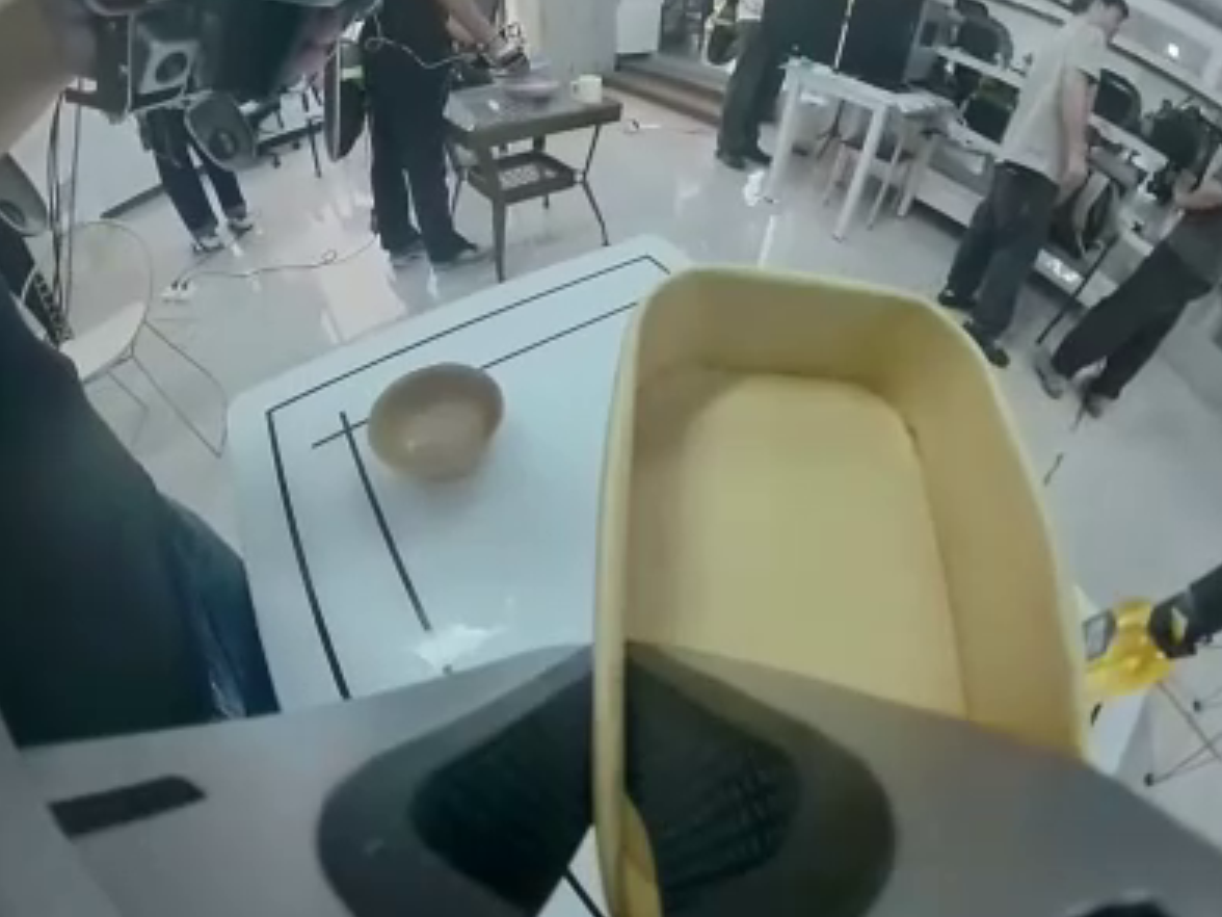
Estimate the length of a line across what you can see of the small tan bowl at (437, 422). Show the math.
True size ≈ 10.5 cm
Edge pixels: (381, 393), (487, 446)
Size in pixels = √((487 - 381)² + (446 - 393)²) = 119 px
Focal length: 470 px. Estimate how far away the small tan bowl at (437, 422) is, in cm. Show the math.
Depth = focal length · true size / size in pixels = 470 · 10.5 / 119 = 41.5 cm
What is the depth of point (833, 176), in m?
2.593
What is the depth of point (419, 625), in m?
0.312
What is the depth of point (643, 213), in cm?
231.8
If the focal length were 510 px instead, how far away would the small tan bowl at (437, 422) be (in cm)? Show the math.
Depth = focal length · true size / size in pixels = 510 · 10.5 / 119 = 45.0 cm
